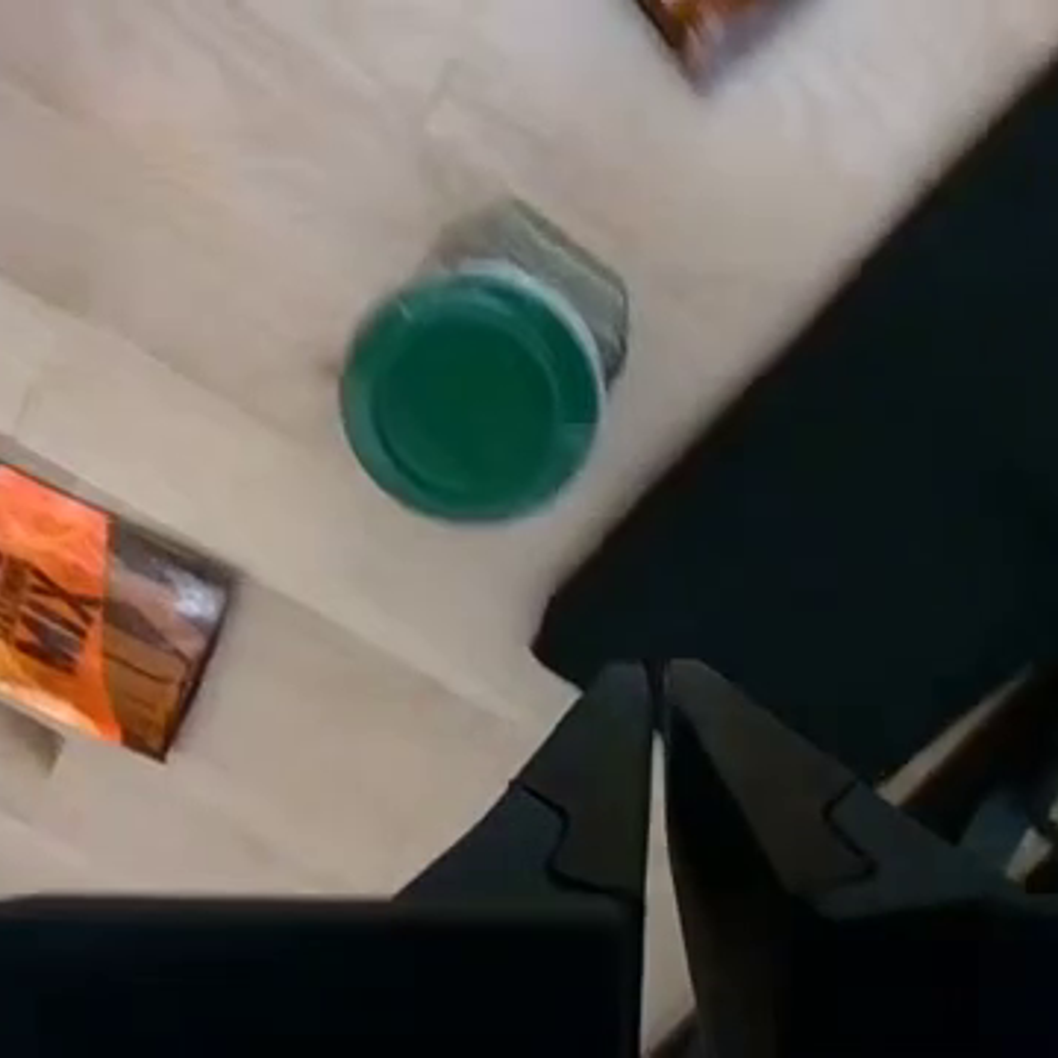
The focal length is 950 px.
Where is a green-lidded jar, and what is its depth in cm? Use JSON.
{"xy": [483, 395], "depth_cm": 16.0}
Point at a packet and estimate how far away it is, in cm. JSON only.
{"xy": [22, 612], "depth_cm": 29.5}
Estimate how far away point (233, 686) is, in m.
0.314
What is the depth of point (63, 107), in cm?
24.6
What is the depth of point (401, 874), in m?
0.343
